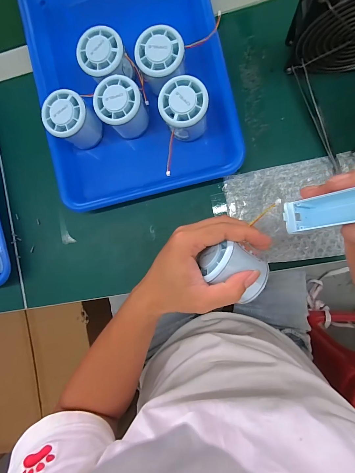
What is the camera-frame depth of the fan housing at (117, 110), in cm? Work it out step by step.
Edges: (123, 75), (123, 138)
Real span across the line of sight ≈ 8.0 cm
Span in pixels = 138 - 75 = 63 px
Focal length ≈ 260 px
Distance from the camera = focal length × real span / span in pixels = 260 × 8.0 / 63 = 33.0 cm
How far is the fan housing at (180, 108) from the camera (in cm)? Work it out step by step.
Edges: (183, 75), (183, 141)
Real span across the line of sight ≈ 8.2 cm
Span in pixels = 141 - 75 = 66 px
Distance from the camera = focal length × real span / span in pixels = 260 × 8.2 / 66 = 32.3 cm
